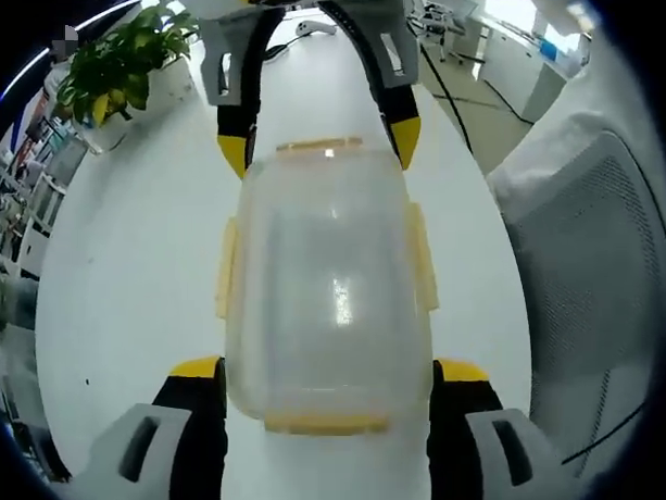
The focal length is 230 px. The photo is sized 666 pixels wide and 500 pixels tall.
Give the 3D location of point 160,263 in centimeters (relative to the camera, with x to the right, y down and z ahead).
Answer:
(-20.4, 1.5, 21.6)

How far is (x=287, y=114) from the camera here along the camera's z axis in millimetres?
283

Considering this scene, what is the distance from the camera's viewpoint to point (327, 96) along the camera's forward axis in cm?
29.3

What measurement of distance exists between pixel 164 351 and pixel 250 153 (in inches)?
8.41

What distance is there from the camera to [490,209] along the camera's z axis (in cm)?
20.0

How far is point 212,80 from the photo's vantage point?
92 millimetres

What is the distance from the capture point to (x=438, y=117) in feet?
0.848

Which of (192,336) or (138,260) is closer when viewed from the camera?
(192,336)

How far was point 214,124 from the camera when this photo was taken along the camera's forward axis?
304 millimetres

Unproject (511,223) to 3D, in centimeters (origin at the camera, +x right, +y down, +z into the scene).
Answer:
(19.3, -3.0, 19.3)

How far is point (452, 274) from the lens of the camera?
18.1 centimetres

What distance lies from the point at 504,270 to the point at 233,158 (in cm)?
25.0

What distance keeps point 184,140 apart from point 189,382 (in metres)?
0.391

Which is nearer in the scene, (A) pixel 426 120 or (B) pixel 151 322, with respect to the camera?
(B) pixel 151 322

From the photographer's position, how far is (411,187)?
0.712 ft

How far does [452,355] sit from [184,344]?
247 millimetres

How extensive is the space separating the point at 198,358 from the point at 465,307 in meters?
0.247

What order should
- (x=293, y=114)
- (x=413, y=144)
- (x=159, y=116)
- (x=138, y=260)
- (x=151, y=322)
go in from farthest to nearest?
(x=159, y=116), (x=293, y=114), (x=138, y=260), (x=151, y=322), (x=413, y=144)

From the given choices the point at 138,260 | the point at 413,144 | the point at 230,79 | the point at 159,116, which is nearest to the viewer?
the point at 230,79

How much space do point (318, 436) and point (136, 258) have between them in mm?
301

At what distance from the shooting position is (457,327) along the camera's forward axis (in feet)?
0.537

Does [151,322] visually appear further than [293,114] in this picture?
No

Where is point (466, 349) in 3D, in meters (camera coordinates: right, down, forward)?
(0.112, 0.082, 0.156)
